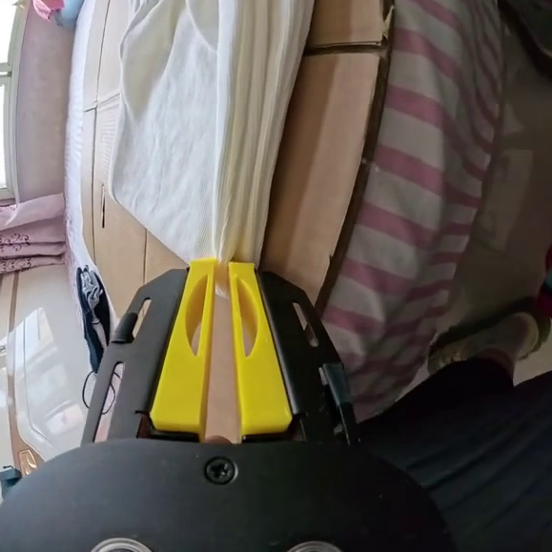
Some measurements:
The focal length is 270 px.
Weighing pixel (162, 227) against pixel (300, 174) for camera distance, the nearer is pixel (300, 174).
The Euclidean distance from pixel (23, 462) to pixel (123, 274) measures 115 cm.
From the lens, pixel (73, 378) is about 118 cm away.
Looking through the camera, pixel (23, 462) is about 66 cm away.
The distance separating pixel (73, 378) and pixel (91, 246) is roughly 88 cm.
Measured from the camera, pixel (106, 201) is 60 cm away.
